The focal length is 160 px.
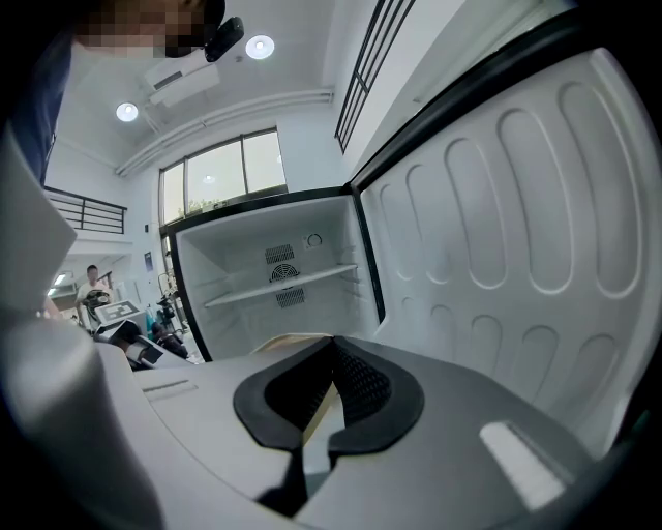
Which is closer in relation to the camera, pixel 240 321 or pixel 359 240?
pixel 359 240

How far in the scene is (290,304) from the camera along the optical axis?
1.557 feet

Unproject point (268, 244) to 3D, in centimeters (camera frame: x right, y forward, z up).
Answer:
(-19.5, 45.1, 5.7)

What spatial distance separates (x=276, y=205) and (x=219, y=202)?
3.593 meters

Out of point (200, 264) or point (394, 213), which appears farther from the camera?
point (200, 264)

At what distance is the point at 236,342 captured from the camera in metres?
0.347

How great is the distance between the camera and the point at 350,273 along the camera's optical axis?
0.403 metres

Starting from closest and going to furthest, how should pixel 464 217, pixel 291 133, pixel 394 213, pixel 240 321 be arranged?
1. pixel 464 217
2. pixel 394 213
3. pixel 240 321
4. pixel 291 133

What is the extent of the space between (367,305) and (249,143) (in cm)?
410.6

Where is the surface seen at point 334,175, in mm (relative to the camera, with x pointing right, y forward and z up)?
(31, 2833, 1729)

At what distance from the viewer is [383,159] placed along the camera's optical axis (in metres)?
0.181

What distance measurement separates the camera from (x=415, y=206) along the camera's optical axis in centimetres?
17.3

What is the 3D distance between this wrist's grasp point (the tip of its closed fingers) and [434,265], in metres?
0.152

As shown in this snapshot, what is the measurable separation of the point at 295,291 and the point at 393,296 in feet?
1.038

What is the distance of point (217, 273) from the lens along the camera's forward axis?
0.353 meters

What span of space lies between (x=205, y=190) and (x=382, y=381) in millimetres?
4206

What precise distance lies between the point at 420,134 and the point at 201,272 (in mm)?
435

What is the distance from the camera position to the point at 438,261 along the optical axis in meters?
0.163

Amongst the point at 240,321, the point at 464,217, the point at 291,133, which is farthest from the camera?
the point at 291,133

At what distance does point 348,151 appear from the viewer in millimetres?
2365

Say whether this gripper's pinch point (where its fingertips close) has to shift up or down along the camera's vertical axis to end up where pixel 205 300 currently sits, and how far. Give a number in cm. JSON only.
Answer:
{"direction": "down", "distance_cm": 2.5}

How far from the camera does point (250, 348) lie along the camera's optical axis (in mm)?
416

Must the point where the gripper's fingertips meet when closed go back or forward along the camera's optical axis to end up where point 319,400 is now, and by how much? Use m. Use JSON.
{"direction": "back", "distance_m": 0.022}

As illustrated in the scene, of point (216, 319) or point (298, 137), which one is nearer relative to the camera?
point (216, 319)

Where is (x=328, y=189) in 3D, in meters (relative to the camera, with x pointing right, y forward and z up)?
(-0.009, 0.296, 0.148)

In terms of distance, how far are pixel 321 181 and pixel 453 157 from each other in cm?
311.1

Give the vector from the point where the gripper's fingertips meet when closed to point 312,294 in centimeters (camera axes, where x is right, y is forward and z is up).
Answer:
(-5.7, 38.5, -4.6)
